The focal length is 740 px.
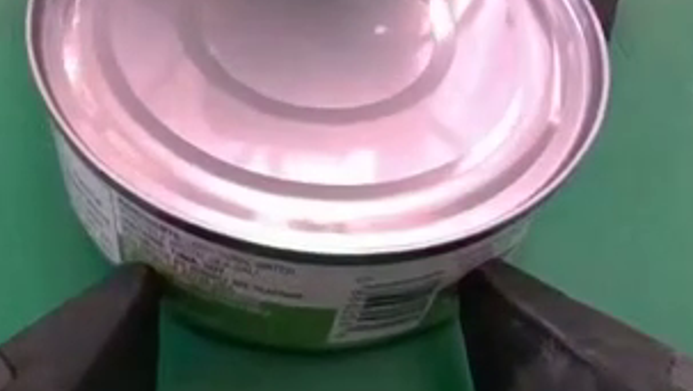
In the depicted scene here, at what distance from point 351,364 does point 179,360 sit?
2.7 cm

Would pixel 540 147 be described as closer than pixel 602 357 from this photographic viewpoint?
No

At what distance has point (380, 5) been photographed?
0.371ft

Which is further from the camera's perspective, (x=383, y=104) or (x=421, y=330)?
(x=421, y=330)

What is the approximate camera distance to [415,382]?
0.12 metres

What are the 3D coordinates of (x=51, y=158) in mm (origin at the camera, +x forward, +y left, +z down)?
(135, 56, -7)

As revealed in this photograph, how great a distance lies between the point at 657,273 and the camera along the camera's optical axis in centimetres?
13.9

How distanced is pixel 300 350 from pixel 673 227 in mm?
75

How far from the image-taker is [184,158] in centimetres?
9.4

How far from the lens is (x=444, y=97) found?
0.11 m

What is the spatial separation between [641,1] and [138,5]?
12.7cm

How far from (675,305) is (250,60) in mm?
85

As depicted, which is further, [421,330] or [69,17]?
[421,330]

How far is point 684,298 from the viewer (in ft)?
0.45

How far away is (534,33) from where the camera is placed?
11.3 cm

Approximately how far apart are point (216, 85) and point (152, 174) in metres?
0.02

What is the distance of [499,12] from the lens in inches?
4.52

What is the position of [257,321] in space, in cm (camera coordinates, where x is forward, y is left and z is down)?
(10.4, 1.3, 1.8)

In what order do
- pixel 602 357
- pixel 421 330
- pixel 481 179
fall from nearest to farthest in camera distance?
1. pixel 602 357
2. pixel 481 179
3. pixel 421 330

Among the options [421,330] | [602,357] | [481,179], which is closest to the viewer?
[602,357]

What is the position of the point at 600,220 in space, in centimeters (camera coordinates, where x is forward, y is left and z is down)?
(14.3, -4.6, 0.4)

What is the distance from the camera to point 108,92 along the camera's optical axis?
0.10 meters
